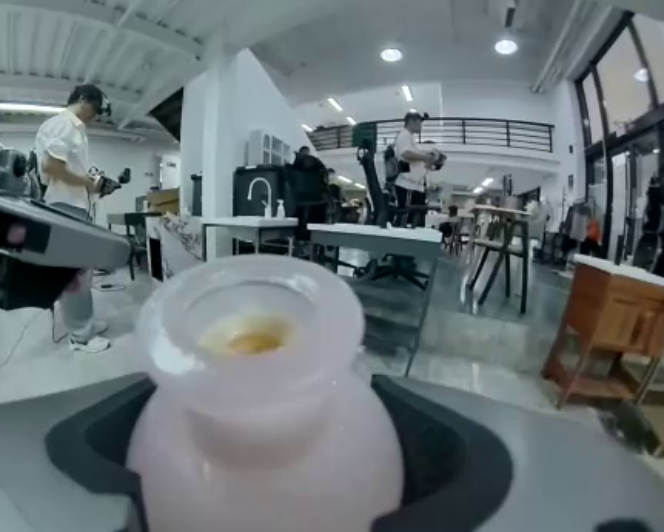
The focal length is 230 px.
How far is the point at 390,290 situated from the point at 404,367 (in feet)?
1.53

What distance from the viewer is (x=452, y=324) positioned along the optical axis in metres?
1.50

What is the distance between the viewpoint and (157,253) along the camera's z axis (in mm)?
1819

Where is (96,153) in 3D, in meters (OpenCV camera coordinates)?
(-4.518, -2.331, 2.794)

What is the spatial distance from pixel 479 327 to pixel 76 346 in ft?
8.74

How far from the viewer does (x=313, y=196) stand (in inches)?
84.59

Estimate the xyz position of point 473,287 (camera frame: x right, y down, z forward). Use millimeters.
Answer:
(1276, 189, 2018)

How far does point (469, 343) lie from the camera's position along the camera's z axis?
4.837 feet

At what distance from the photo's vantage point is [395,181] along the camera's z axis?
2.51 meters

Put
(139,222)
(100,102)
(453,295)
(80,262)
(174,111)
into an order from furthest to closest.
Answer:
(174,111)
(139,222)
(453,295)
(100,102)
(80,262)

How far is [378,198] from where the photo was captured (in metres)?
1.63

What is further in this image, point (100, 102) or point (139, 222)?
point (139, 222)

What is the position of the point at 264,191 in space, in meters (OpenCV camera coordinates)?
(-0.601, -0.686, 1.996)

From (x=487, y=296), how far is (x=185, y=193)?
3376 mm

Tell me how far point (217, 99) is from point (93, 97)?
3.964 feet

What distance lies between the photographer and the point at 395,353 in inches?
58.34

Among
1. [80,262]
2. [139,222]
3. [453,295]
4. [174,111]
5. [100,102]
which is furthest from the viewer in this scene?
[174,111]

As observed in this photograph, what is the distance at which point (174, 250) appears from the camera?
1.80 meters

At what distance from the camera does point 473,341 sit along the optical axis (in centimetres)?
146.2

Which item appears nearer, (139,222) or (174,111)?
(139,222)

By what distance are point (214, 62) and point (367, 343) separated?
9.743 feet

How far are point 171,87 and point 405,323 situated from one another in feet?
12.95

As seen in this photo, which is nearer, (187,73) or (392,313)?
(392,313)
